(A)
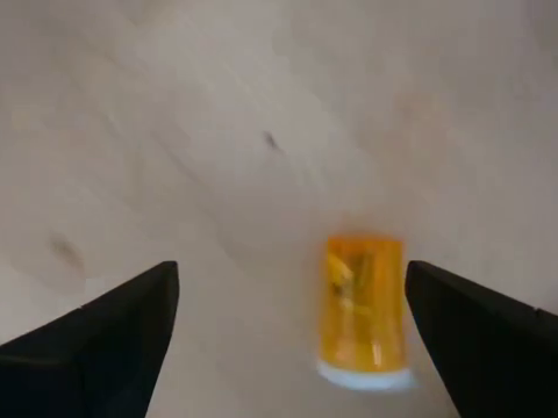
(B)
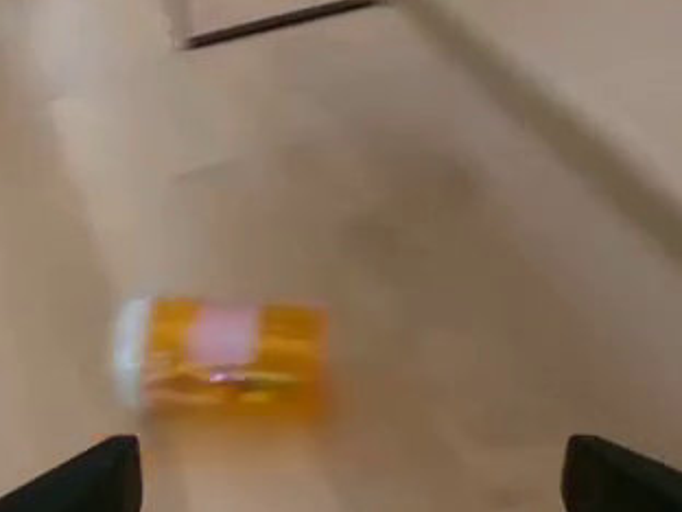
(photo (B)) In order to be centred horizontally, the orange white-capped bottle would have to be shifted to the right.
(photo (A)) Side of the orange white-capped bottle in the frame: right.
